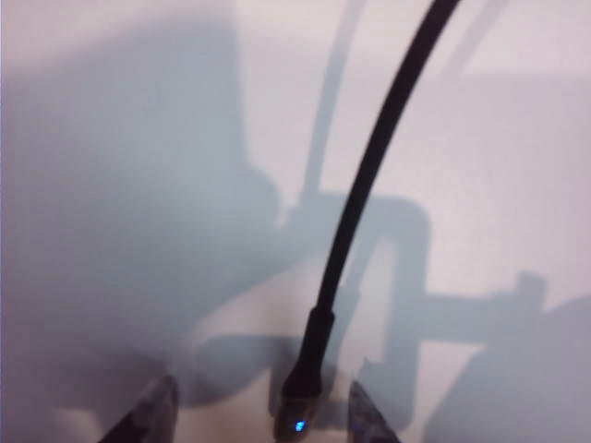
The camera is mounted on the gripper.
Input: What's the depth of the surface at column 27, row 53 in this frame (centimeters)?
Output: around 9.3 cm
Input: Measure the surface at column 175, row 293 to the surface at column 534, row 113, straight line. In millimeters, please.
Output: around 95 mm
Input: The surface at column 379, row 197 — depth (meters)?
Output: around 0.100 m
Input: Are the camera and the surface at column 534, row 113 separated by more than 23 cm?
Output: no
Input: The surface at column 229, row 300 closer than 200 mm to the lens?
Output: yes
